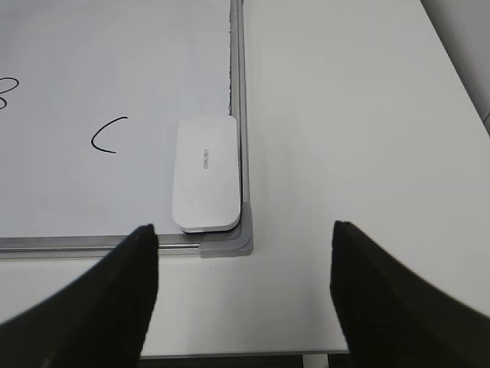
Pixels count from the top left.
In the photo, the blackboard at x=114, y=77 appears, relative to the eraser at x=205, y=175, more to the left.
Looking at the image, the eraser at x=205, y=175 is positioned relative to the blackboard at x=114, y=77 in this vertical direction: down.
